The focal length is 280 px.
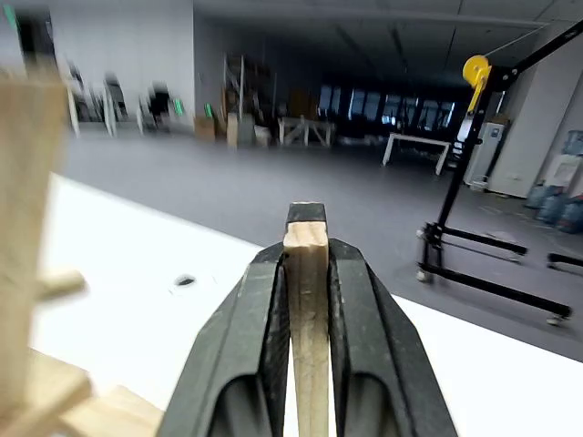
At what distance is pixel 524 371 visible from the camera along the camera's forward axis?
30.0cm

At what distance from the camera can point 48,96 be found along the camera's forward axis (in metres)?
0.117

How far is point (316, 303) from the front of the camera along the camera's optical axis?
3.46 inches

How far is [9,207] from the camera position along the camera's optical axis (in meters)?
0.120

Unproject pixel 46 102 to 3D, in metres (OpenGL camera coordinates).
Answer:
(-0.108, 0.056, -0.117)

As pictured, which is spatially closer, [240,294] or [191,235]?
[240,294]

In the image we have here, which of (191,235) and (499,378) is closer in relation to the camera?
(499,378)

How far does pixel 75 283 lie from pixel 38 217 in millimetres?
238

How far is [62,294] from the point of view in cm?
30.2

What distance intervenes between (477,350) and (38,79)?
42.6 centimetres

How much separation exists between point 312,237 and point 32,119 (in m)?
0.132

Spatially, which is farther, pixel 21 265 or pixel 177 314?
pixel 177 314

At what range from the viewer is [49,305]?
0.285 meters

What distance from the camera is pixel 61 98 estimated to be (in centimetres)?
12.1

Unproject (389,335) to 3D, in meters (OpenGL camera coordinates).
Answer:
(0.019, -0.022, -0.060)

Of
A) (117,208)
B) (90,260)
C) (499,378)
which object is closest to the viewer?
(499,378)

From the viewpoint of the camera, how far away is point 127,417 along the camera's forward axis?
0.188m

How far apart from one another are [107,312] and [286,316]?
29.1cm

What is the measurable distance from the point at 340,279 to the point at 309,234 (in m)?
0.019

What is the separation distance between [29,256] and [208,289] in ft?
0.747

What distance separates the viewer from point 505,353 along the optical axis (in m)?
0.322

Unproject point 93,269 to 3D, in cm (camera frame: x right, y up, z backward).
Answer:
(-26.6, -4.8, -35.7)

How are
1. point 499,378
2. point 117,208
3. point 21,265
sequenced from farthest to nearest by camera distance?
point 117,208 > point 499,378 > point 21,265
